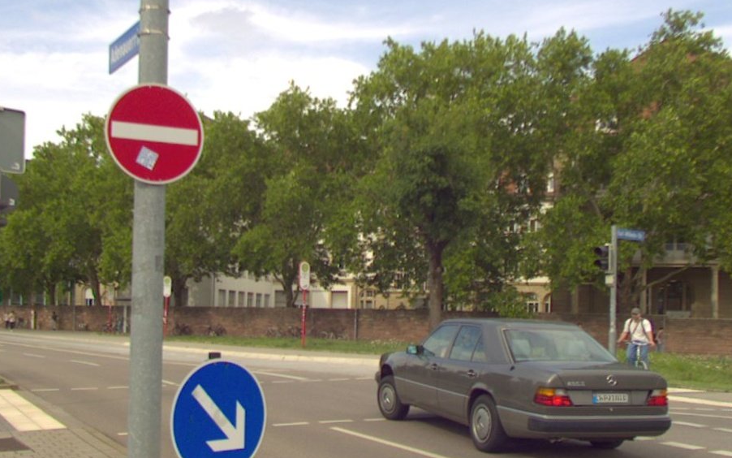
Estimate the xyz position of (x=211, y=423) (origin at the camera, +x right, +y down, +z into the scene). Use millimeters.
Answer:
(-2076, 2530, 10551)

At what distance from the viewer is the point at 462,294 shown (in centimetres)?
4683

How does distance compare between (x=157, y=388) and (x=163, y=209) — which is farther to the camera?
(x=163, y=209)

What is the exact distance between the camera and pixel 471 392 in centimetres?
899

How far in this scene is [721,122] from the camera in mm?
43623

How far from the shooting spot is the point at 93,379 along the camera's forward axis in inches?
673

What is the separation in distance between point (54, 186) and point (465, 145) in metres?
44.3

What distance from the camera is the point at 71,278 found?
69.9m

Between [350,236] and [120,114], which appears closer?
[120,114]

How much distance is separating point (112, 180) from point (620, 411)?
57066mm

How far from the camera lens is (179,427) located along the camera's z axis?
32.8 ft

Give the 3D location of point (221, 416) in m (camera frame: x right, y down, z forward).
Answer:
(-2.10, 2.62, 11.37)

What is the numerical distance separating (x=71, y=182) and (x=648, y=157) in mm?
44172

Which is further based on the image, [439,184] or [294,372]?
[439,184]

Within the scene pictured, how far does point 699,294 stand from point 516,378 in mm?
55140

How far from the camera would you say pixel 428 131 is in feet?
102

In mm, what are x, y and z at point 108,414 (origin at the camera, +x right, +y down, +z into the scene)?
(-3766, 2623, 11412)

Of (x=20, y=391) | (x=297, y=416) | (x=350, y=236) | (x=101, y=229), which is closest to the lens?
(x=297, y=416)

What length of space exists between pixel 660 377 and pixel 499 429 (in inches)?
65.1

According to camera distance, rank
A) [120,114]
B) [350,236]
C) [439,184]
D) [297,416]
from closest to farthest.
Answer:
1. [120,114]
2. [297,416]
3. [439,184]
4. [350,236]

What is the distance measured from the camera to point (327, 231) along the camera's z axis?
160ft

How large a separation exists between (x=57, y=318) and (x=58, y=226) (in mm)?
15899

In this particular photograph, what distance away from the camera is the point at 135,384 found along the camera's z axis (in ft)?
52.5
